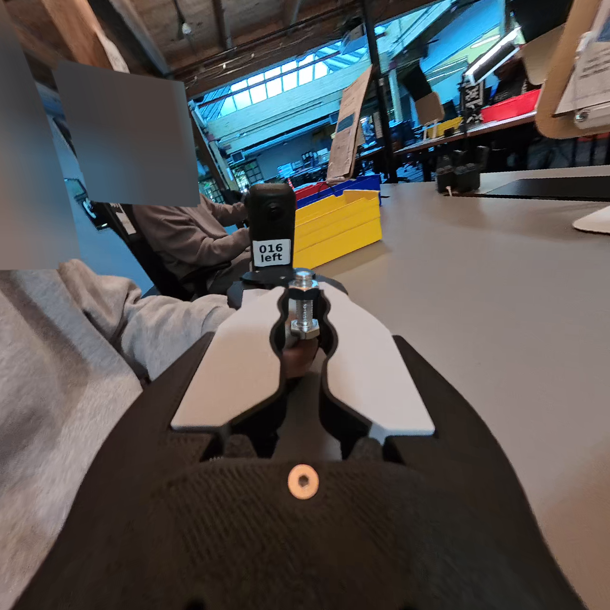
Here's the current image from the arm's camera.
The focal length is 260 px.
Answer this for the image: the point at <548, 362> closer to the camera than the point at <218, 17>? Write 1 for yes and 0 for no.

1

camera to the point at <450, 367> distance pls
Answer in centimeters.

23.5

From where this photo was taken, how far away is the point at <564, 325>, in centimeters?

23.2

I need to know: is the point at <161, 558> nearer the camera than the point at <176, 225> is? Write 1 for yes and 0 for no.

1

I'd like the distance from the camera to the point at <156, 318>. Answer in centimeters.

35.2

